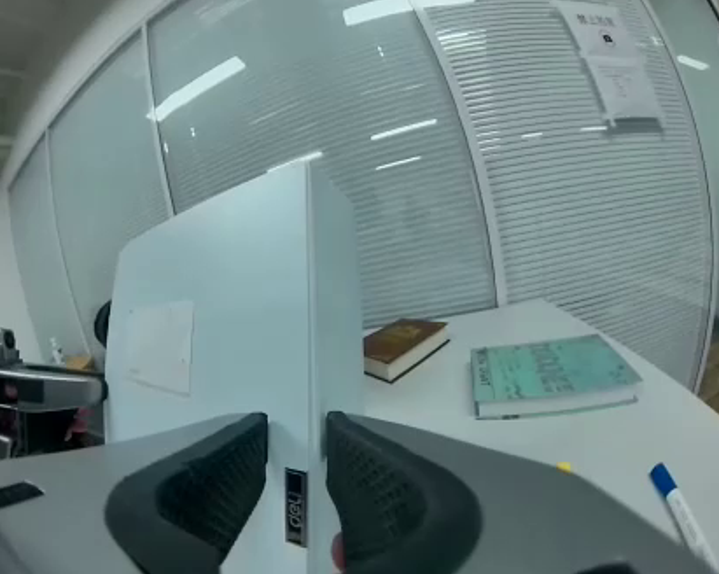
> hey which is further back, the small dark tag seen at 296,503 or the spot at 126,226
The spot at 126,226.
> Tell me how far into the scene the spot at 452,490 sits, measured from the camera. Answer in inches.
2.2 in.
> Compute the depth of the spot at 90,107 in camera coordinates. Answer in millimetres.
820 mm.
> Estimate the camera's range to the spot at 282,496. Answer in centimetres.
9.9 cm.
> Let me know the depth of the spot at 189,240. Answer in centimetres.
12.5 cm.
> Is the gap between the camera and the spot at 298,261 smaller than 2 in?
No.
